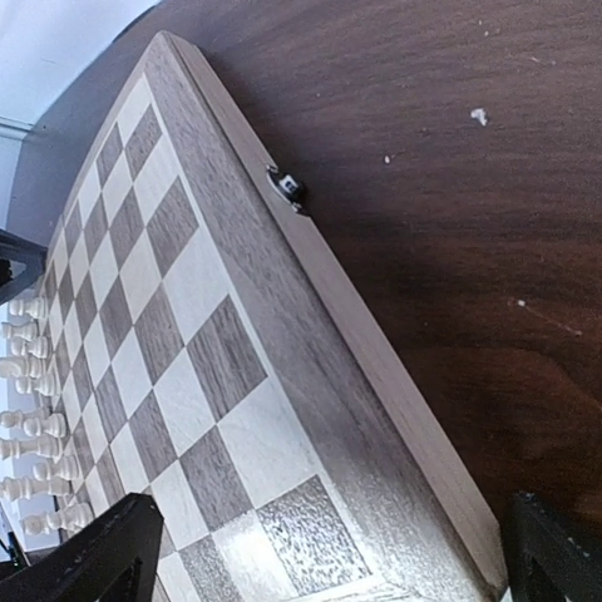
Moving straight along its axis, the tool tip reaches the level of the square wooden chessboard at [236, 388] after 4.0 centimetres.
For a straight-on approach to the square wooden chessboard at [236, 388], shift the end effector 2.8 centimetres left and 1.3 centimetres up.
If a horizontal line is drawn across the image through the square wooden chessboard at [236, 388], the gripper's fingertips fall below it.
